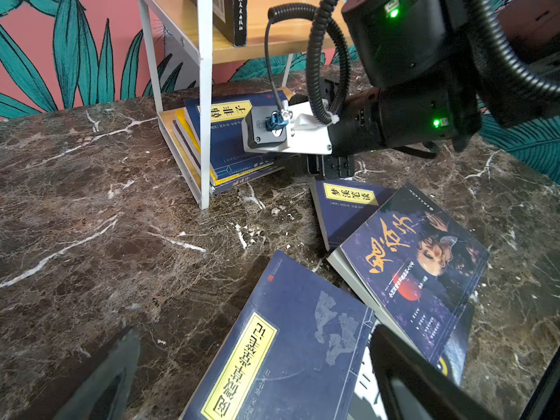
- If the picture were rotated 90 degrees to the left, would the blue book near (279, 372) sit below or above the dark book near (412, 260)?
= below
- Were the dark book near (412, 260) swapped with the blue book near (279, 372), would the dark book near (412, 260) move toward the left side of the frame?
= yes
- If you crop this photo from the top edge downward, is the navy book near (232, 161) the last of the two to be cut away, compared with the blue book near (279, 372)?
= no
